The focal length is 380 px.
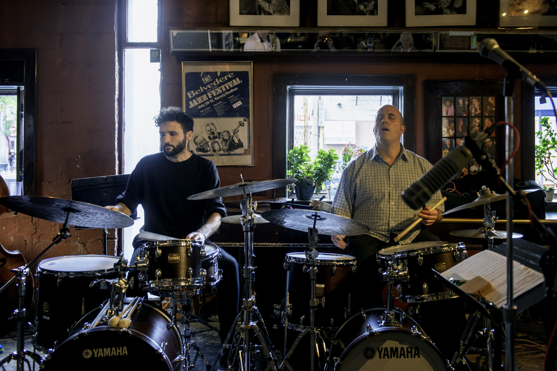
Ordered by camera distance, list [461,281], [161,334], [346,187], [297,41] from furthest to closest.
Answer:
1. [297,41]
2. [346,187]
3. [161,334]
4. [461,281]

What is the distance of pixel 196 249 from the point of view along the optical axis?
219 centimetres

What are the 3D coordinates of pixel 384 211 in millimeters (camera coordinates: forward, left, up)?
(2910, -799, -197)

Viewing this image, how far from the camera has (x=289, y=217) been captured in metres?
2.20

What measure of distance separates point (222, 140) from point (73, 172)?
151 cm

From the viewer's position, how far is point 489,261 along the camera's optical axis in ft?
4.96

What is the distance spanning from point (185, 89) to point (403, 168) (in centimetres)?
221

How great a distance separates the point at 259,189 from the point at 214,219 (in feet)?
1.86

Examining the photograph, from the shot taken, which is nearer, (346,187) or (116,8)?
(346,187)

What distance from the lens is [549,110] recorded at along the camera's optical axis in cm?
391

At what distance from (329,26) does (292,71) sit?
556mm

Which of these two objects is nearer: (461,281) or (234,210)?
(461,281)

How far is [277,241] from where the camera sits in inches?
128

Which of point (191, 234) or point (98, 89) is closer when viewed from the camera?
point (191, 234)

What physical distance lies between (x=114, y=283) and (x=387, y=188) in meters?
2.00

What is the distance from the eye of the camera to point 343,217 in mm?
2033

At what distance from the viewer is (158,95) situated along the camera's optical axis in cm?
393

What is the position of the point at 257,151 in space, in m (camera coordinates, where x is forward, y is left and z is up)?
(3.82, 0.21, 0.34)

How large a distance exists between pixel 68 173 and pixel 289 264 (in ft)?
8.48

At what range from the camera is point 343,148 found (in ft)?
12.9

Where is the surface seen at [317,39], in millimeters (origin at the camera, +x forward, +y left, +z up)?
(3650, -374, 1387)

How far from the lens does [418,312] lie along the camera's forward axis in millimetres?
2355

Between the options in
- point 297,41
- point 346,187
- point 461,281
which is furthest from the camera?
point 297,41
